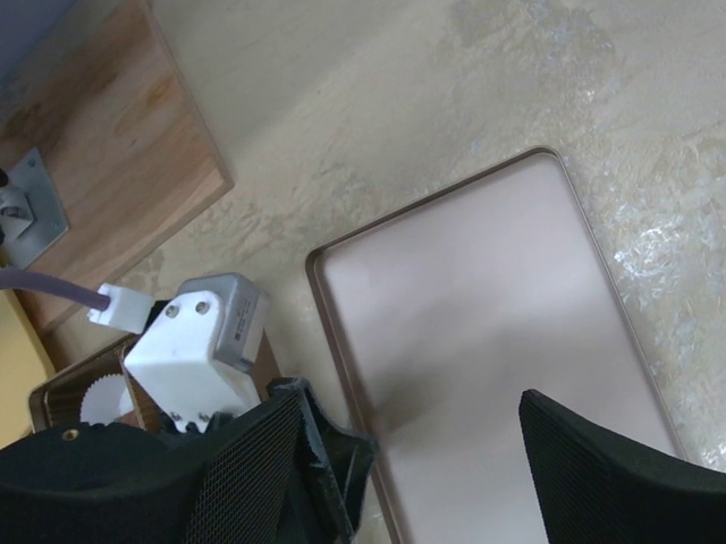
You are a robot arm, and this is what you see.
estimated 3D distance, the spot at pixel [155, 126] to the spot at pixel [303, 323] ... 228 mm
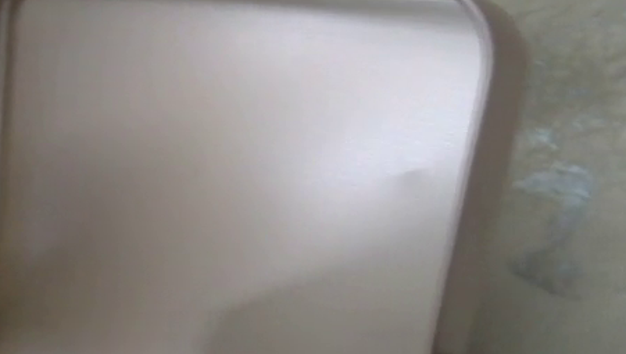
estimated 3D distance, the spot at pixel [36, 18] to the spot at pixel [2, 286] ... 105 mm
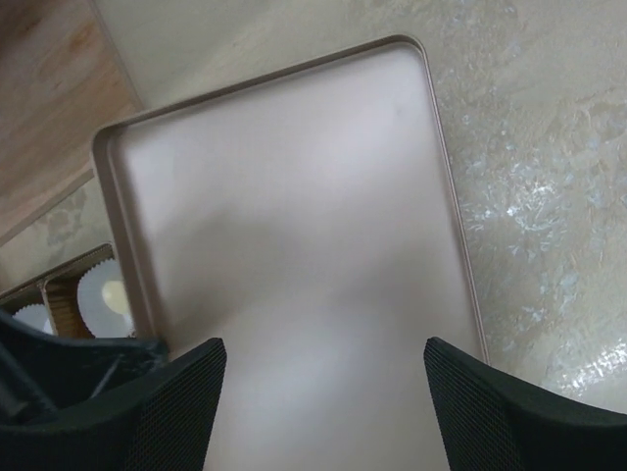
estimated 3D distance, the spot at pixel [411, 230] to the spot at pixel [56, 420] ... 208 mm
